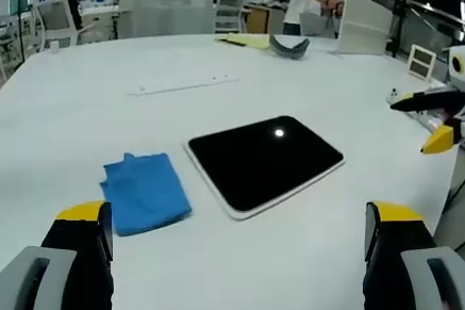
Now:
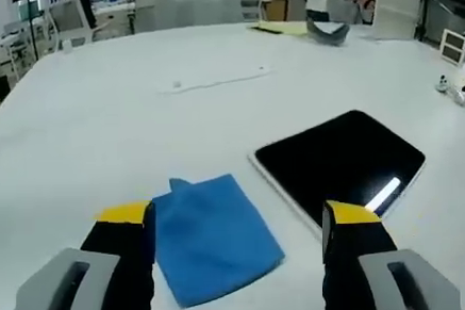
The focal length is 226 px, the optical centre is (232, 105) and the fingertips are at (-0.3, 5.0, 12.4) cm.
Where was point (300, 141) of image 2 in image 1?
[228, 136]
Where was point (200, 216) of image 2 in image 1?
[139, 178]
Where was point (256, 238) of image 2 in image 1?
[174, 196]
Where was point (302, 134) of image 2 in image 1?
[231, 131]
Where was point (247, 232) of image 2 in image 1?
[168, 191]
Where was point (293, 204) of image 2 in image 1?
[207, 178]
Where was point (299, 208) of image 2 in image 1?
[211, 182]
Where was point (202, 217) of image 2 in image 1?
[140, 179]
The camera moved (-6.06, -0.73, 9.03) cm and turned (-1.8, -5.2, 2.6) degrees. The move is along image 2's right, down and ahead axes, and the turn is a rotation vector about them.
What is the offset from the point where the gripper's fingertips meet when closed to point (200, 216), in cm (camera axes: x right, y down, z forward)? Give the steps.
Same point in image 1: (139, 178)
Lens distortion: large, but it mostly cancels out here
Corrected for the turn = (139, 178) rotated by (1.8, 5.2, -2.6) degrees = (166, 172)
Disparity in y = 172 - 216 = -44 px
Pixels from centre = 172 - 105 = 67 px
Depth = (focal length * move down - pixels from centre * move ahead) / disparity = (226 * (-0.73) - 67 * 9.03) / (-44) = (-164.98 - 605.01) / (-44) = -769.99 / (-44) = 17.5 cm
Right of the camera ~ -2.7 cm
Down from the camera ~ 9.5 cm
Offset = (right, down, depth) - fingertips = (-2.7, 9.5, 17.5) - (-0.3, 5.0, 12.4) = (-2.4, 4.5, 5.1) cm
Between the fingers? no
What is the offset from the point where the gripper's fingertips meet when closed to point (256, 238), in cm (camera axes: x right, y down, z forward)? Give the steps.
Same point in image 1: (174, 196)
Lens distortion: too large to triangulate
Estimated depth ~ 16.1 cm
Right of the camera ~ 2.0 cm
Down from the camera ~ 10.8 cm
Offset = (right, down, depth) - fingertips = (2.0, 10.8, 16.1) - (-0.3, 5.0, 12.4) = (2.3, 5.8, 3.7) cm
Between the fingers? no
